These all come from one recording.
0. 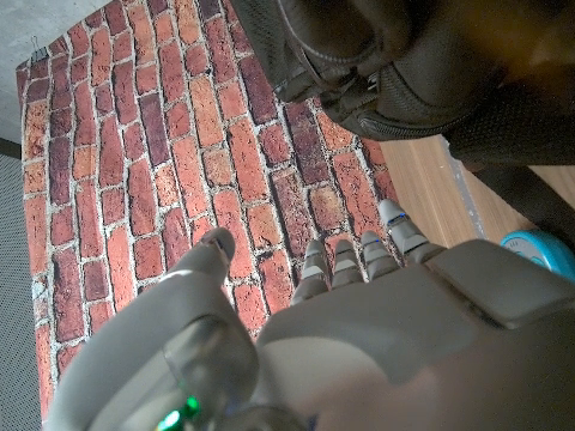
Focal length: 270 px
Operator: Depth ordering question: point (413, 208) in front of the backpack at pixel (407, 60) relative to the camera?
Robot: no
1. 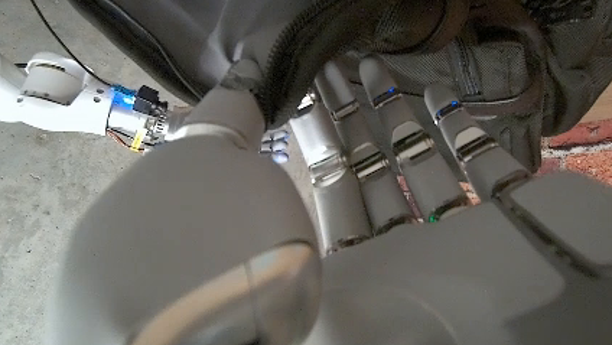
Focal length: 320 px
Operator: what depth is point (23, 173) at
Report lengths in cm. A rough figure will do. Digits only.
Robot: 82
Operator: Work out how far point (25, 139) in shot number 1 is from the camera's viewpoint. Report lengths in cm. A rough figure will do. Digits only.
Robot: 83
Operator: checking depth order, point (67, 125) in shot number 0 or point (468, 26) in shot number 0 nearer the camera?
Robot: point (468, 26) in shot number 0
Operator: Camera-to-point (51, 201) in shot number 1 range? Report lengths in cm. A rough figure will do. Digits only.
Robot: 84
